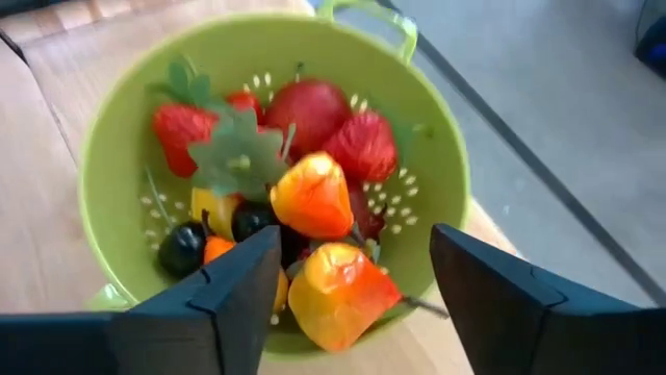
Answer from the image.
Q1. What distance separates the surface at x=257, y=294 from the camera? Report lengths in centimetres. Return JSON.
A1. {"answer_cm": 7.6}

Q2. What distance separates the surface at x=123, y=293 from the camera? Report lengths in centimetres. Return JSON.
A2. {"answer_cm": 10.7}

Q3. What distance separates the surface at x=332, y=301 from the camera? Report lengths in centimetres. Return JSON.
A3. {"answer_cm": 10.6}

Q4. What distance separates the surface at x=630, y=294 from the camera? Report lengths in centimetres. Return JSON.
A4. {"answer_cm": 132.1}

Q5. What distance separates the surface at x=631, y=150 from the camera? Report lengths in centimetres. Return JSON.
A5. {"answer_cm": 163.2}

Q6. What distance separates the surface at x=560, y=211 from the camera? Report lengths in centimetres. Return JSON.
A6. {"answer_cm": 143.1}

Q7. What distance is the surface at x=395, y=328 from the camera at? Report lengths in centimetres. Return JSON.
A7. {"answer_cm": 18.4}

